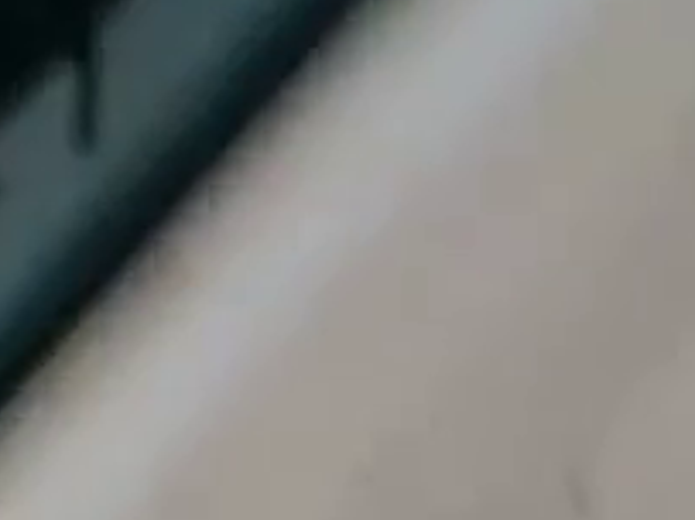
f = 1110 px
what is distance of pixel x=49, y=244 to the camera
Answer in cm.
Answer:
Approximately 36.3 cm
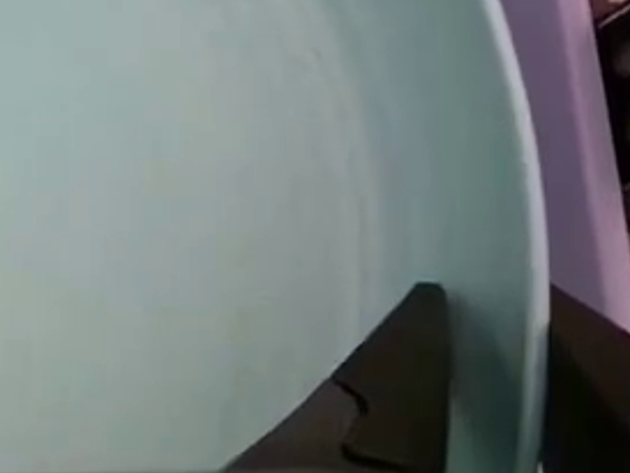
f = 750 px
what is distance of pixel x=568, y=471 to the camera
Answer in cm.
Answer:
Approximately 8.2 cm
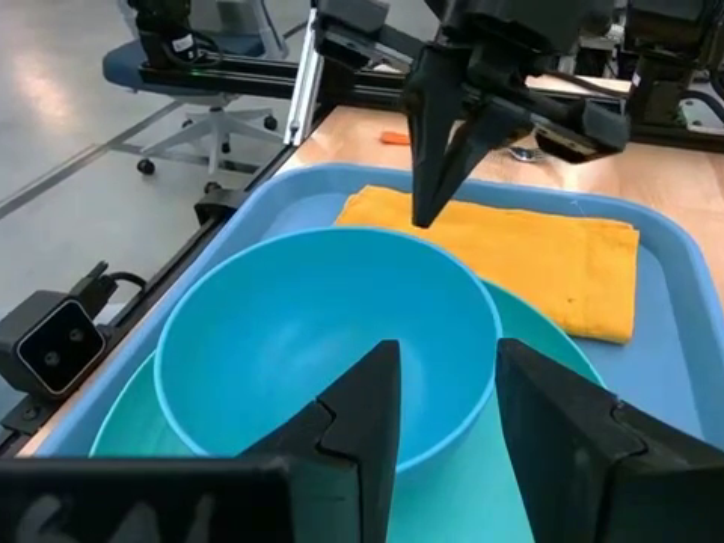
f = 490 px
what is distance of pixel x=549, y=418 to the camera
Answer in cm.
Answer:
Approximately 7.3 cm
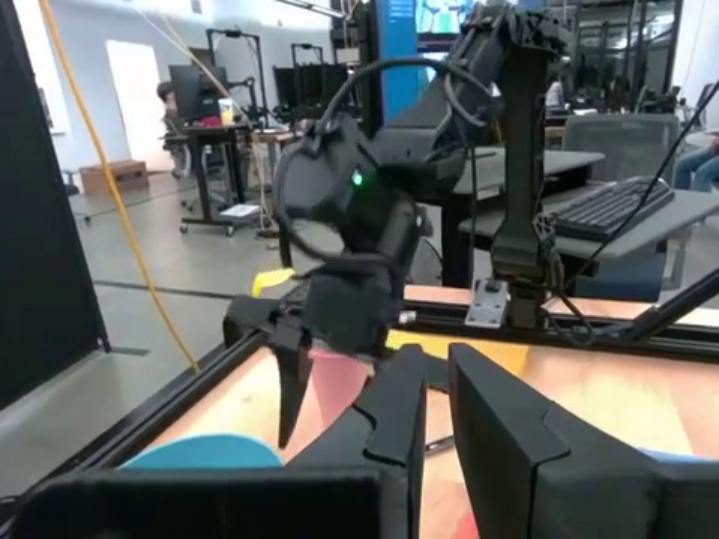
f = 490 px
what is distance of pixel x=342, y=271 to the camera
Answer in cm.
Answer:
Approximately 32.3 cm
